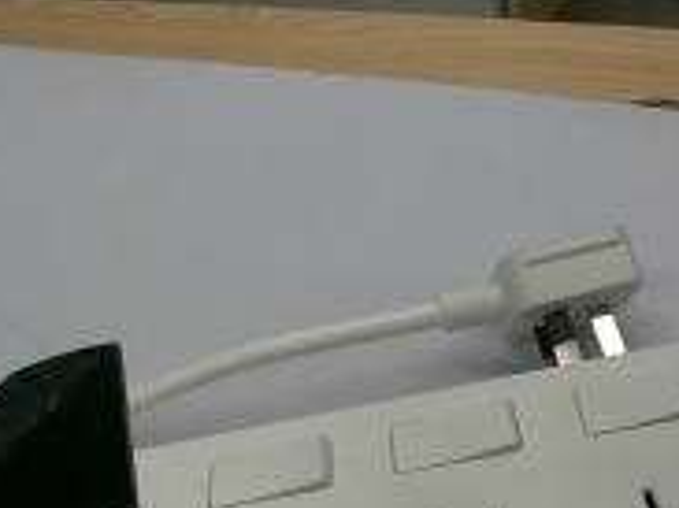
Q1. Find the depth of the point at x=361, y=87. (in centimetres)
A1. 36.5 centimetres.

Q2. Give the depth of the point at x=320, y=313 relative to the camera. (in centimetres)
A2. 26.0 centimetres.

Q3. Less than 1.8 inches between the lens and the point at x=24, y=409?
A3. No.

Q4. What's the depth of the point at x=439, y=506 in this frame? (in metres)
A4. 0.169 metres.

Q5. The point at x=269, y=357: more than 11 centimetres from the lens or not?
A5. Yes.

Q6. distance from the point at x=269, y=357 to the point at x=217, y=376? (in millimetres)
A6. 16 millimetres.

